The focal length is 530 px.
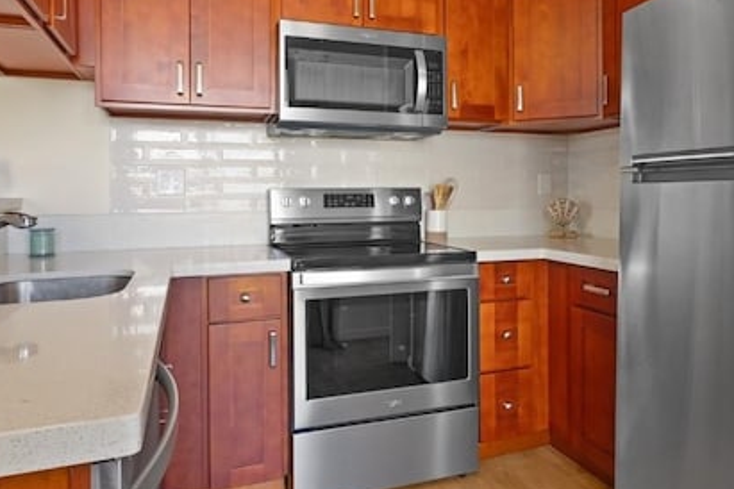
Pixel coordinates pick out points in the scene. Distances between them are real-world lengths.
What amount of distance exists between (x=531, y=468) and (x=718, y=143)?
1530mm

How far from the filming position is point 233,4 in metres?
2.06

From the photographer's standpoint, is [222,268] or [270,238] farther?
[270,238]

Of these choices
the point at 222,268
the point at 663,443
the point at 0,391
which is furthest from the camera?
the point at 222,268

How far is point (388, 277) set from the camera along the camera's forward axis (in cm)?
202

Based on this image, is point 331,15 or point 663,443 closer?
point 663,443

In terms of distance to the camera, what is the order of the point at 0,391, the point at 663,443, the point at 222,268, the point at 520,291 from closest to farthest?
the point at 0,391 → the point at 663,443 → the point at 222,268 → the point at 520,291

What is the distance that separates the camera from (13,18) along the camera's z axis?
1.45 metres

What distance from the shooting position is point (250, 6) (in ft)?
6.83

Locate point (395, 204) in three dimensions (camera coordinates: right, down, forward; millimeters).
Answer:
(141, -202, 2589)

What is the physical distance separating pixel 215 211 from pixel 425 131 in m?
1.00

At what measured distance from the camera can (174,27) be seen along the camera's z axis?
2.01 meters

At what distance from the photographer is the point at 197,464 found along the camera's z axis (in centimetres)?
196

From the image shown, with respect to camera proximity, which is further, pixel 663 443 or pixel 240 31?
pixel 240 31

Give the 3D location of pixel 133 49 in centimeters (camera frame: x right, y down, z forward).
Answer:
(-88, -74, 197)

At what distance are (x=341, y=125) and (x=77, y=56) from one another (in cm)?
100

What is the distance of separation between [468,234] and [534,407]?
2.92ft

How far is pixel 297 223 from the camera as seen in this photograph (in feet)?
8.03

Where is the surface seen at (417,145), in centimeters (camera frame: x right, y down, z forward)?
(25, -51, 266)

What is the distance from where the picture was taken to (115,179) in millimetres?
2254

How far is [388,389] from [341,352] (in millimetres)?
233

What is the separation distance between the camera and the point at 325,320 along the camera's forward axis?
1989mm

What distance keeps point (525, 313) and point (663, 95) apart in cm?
113
